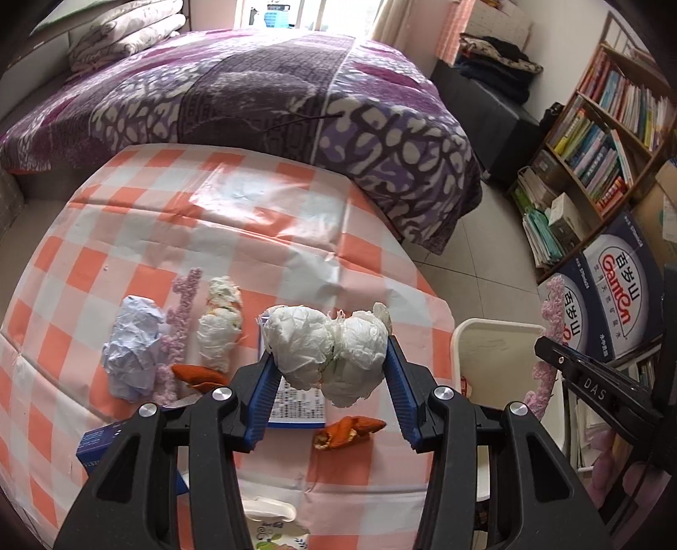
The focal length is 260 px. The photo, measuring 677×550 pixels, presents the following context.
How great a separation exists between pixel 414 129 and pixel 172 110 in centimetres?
43.5

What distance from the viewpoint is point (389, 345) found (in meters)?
0.107

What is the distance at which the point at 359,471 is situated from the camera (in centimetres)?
18.4

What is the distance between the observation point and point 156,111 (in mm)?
328

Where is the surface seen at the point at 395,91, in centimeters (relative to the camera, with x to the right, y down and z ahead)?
(13.1, -39.4, 42.9)

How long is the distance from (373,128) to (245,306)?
334 millimetres

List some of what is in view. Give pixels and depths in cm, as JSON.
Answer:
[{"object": "crumpled white paper wad", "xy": [326, 353], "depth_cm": 10.1}, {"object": "purple-quilted bed", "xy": [262, 97], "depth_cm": 34.0}, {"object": "checked table", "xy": [237, 237], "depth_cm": 27.0}, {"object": "pink fuzzy strip", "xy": [180, 322], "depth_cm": 20.8}, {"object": "blue paper ball", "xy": [133, 353], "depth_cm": 15.8}]

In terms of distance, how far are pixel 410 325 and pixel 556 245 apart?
82.5 cm

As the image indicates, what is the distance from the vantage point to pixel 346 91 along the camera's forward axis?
0.370 metres

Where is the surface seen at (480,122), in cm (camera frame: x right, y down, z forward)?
(74.3, -79.6, 98.3)

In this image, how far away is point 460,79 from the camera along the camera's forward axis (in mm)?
1134

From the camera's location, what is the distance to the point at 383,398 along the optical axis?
0.224 metres

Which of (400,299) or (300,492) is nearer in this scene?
(300,492)

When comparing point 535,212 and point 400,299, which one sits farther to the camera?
point 535,212

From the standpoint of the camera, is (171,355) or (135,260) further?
(135,260)

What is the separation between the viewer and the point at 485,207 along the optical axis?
0.910 m

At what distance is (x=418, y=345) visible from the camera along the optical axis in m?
0.258

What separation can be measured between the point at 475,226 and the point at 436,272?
12.79 inches
